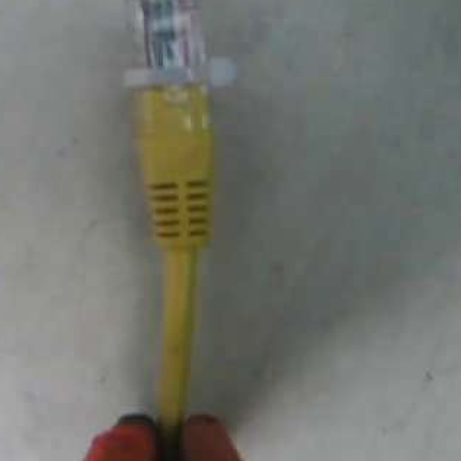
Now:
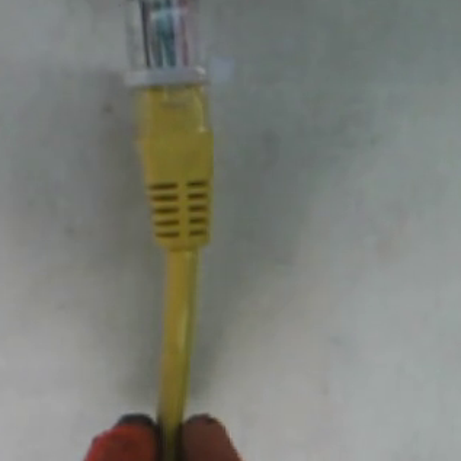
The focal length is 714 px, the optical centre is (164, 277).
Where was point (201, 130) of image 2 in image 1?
moved
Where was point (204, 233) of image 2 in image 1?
moved
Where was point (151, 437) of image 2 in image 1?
on the gripper
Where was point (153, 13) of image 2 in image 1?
moved
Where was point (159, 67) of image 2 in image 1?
moved
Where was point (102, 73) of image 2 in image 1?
out of view
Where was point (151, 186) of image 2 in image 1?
moved
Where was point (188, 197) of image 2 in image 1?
moved
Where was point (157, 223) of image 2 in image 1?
moved
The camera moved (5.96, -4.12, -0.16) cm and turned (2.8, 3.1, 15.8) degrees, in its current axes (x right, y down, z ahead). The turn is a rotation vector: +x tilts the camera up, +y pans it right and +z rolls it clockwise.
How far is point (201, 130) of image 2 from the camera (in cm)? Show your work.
In image 1: it moved, so can't triangulate
Depth ≈ 11.0 cm
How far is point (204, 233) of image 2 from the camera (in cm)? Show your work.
In image 1: it moved, so can't triangulate
Depth ≈ 11.6 cm
